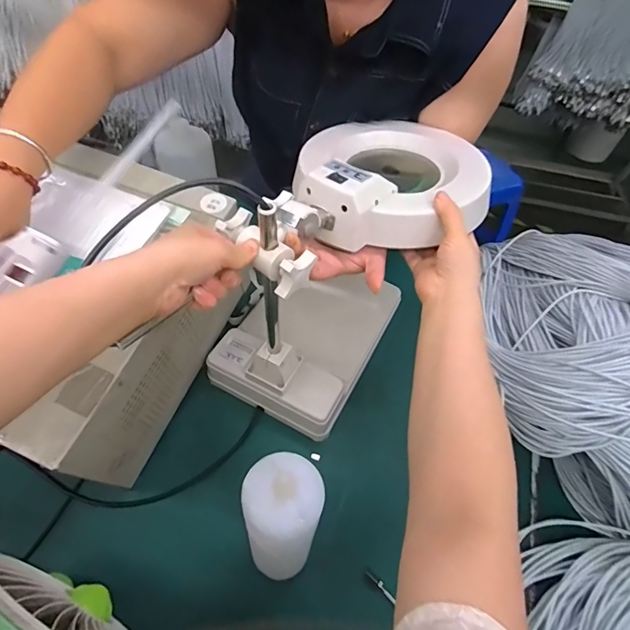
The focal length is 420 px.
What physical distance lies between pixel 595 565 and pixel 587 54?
192.2 cm

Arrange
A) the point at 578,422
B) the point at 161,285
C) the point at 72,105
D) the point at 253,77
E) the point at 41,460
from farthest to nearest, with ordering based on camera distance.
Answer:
the point at 253,77
the point at 72,105
the point at 578,422
the point at 41,460
the point at 161,285

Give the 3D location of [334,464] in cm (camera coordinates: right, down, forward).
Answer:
(2.5, 19.5, 54.7)

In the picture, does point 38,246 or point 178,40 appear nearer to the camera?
point 38,246

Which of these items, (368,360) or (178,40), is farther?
(368,360)

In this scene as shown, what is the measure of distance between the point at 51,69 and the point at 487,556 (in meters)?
0.60

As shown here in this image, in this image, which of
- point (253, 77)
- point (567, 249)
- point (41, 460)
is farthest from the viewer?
point (567, 249)

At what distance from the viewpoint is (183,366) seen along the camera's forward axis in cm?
53.3

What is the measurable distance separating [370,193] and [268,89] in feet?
0.87

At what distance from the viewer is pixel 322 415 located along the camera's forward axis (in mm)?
534

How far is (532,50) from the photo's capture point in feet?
6.53

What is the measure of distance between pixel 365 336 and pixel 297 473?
1.108 feet

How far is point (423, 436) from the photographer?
0.34 m

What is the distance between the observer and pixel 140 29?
48.0 cm

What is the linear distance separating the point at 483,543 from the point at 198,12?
0.61m

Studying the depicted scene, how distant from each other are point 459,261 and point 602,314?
0.24 metres

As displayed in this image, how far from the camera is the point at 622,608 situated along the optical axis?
43.4 cm

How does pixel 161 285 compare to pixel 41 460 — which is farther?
pixel 41 460

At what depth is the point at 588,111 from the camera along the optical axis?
5.998 ft

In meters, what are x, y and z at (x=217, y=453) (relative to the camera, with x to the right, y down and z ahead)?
(-0.128, 0.182, 0.549)

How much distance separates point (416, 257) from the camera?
478mm

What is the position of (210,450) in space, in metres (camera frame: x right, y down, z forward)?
(-0.138, 0.179, 0.553)

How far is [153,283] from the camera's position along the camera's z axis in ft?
1.00
